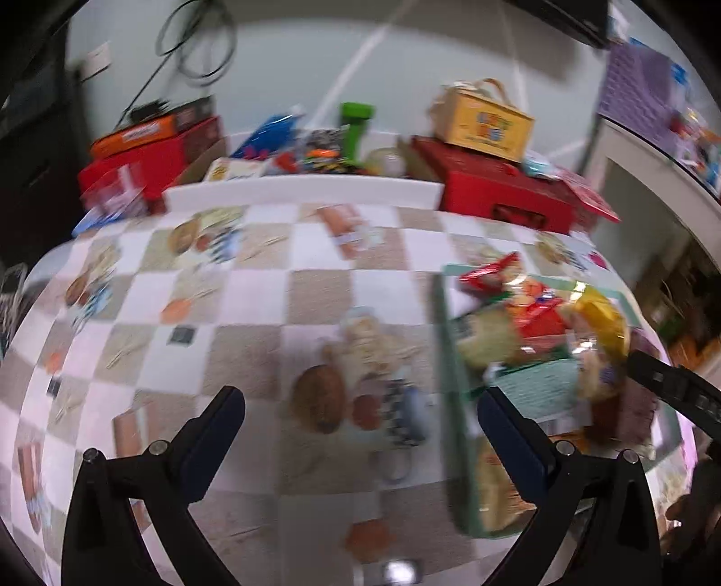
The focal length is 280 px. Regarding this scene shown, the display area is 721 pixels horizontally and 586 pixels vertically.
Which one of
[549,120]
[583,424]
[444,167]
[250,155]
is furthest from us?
[549,120]

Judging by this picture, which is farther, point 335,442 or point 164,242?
point 164,242

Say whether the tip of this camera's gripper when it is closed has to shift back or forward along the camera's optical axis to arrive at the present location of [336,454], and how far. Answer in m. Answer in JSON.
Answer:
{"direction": "forward", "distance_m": 0.029}

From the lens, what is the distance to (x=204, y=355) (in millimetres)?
194

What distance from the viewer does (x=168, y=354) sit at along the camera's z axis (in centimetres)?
18.8

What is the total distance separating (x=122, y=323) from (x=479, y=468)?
321mm

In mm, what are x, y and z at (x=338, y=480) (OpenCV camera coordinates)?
(-13, 105, 148)

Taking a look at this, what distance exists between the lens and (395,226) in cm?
31.8

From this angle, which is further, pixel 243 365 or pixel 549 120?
pixel 549 120

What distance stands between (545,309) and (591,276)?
221mm

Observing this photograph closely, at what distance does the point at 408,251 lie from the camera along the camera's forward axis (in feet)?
0.97

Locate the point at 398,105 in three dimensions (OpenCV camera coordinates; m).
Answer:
(0.088, -0.466, 0.501)

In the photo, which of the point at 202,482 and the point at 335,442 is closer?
the point at 202,482

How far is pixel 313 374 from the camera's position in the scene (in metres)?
0.20

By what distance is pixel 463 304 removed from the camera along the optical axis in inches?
9.98

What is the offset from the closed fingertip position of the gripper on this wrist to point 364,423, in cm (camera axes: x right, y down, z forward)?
(0.4, 4.1, 4.5)

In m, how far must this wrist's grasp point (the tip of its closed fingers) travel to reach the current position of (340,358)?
0.08

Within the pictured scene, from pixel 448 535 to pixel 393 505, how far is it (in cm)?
4.5

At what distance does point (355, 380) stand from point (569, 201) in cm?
61.7

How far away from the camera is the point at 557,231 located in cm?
46.9

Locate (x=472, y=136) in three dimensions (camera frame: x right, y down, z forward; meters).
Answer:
(0.243, -0.373, 0.475)

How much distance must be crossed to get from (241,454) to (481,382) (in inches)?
6.73

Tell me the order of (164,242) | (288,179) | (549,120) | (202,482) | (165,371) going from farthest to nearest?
(549,120), (288,179), (164,242), (165,371), (202,482)

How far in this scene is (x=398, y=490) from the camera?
147 millimetres

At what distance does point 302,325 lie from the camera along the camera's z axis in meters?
0.23

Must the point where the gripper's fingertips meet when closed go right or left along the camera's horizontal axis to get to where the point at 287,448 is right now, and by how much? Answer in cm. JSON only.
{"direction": "left", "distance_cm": 4.6}

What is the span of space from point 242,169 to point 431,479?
0.51m
